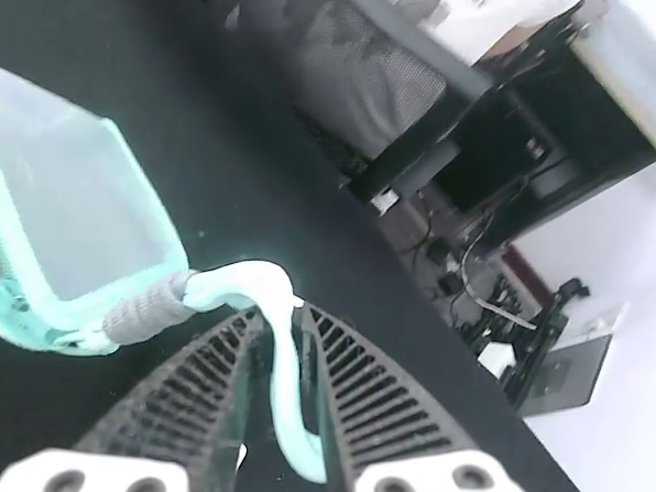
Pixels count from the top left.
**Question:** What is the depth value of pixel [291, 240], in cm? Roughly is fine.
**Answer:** 47 cm

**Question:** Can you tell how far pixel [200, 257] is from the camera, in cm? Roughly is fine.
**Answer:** 42 cm

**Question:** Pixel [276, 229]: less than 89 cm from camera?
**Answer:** yes

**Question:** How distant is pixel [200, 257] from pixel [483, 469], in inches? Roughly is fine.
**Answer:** 15 in

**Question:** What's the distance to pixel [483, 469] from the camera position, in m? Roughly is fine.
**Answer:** 0.08 m

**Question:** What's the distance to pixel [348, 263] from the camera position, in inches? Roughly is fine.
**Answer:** 19 in

